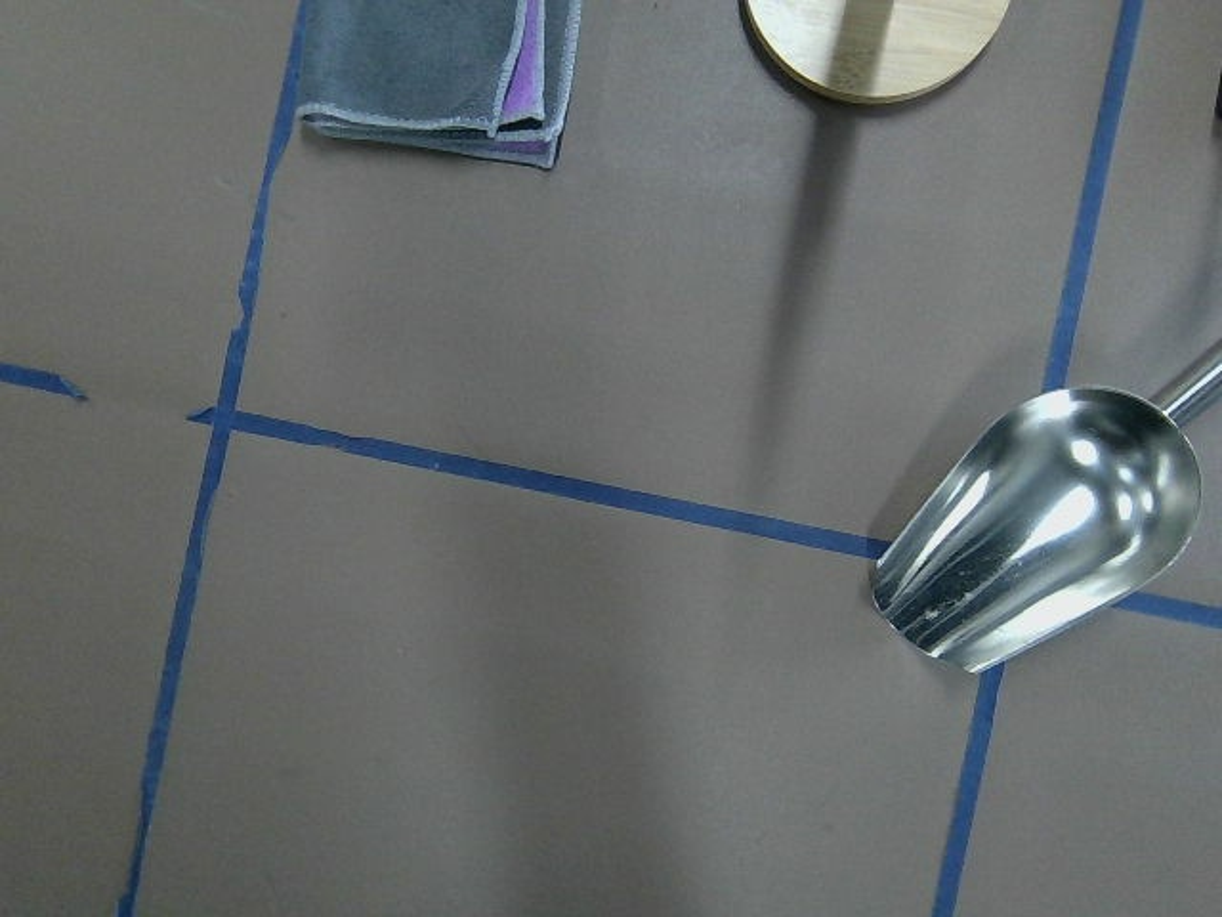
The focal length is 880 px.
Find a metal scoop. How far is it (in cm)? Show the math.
Location: (1072, 505)
Endpoints: (879, 607), (1185, 438)
Apparent span = sqrt((1185 - 879)^2 + (607 - 438)^2) = 350 px
Actual span: about 14.8 cm
Distance = focal length * actual span / apparent span = 880 * 14.8 / 350 = 37.2 cm
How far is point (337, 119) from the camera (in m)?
0.432
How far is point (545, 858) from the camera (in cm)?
44.0
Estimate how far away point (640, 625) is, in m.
0.437
